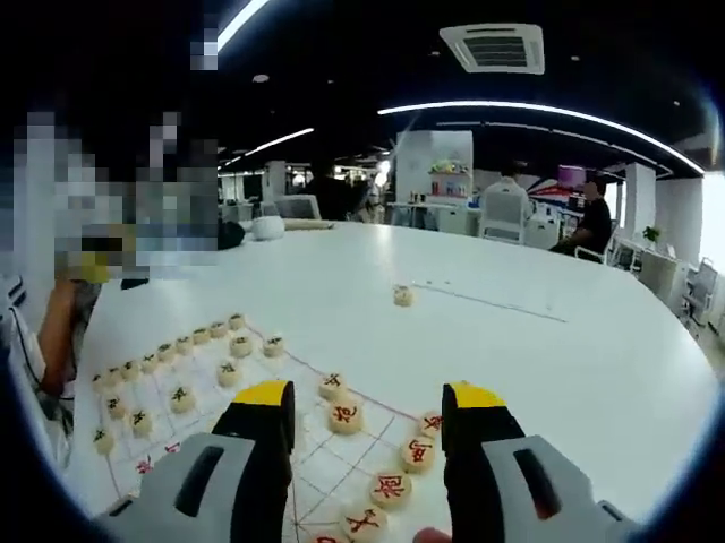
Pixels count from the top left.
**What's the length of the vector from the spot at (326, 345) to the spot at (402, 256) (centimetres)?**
40.3 centimetres

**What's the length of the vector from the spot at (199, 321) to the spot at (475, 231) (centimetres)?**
320.0 centimetres

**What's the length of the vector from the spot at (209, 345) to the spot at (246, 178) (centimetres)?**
576.3 centimetres

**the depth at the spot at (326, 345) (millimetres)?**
269 millimetres

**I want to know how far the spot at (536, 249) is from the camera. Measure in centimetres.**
72.4 centimetres

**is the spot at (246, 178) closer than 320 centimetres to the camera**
No

